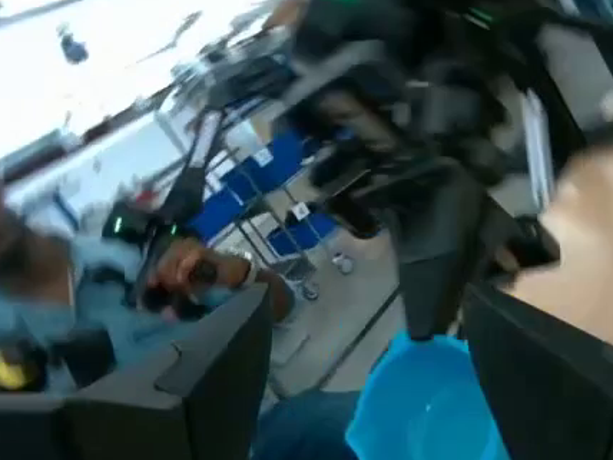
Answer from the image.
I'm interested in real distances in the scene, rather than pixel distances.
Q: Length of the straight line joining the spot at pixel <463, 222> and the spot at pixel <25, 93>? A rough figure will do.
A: about 326 cm
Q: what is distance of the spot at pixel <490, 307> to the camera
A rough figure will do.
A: about 9 cm
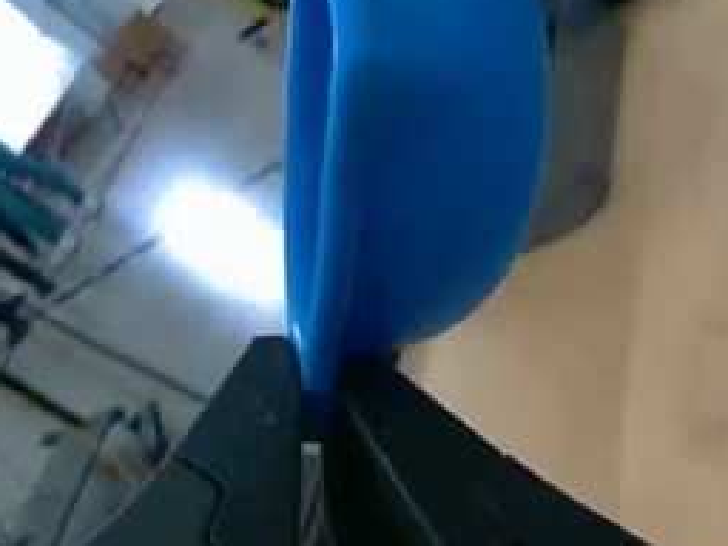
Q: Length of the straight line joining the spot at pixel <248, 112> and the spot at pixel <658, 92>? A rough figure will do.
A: about 380 cm
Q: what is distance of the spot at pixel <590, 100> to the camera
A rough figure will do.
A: about 51 cm
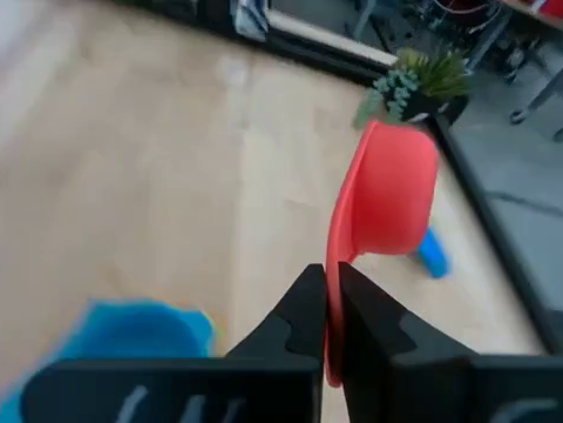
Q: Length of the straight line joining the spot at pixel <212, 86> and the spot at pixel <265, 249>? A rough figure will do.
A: about 25 cm
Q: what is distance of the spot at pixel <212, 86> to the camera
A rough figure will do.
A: about 47 cm
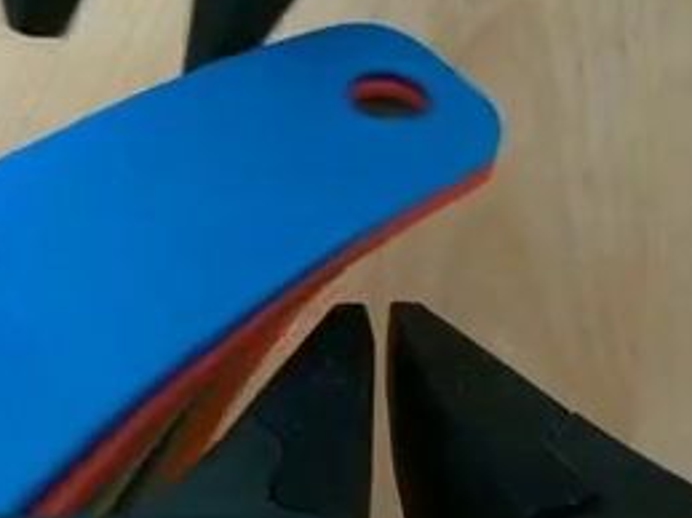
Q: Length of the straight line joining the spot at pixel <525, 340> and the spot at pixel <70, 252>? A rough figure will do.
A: about 9 cm
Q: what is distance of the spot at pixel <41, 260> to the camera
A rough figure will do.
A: about 9 cm
